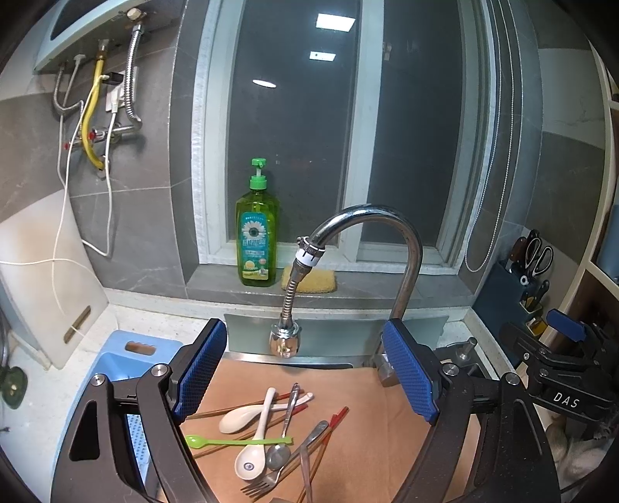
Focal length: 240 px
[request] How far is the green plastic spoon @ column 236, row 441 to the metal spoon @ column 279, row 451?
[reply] Approximately 2.6 inches
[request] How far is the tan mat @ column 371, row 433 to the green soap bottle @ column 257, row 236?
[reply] Approximately 16.9 inches
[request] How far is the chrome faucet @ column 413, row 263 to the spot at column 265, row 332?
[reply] Approximately 12.0 inches
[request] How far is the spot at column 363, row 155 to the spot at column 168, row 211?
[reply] Approximately 17.8 inches
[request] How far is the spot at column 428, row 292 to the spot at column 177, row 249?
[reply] Approximately 25.0 inches
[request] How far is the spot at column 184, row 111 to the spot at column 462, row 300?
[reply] Approximately 33.9 inches
